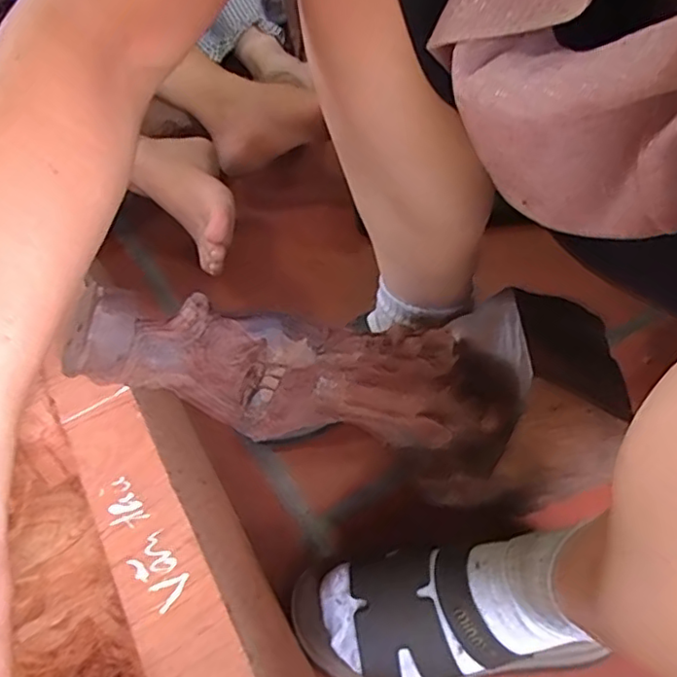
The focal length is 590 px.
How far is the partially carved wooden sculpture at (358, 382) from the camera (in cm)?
37.6
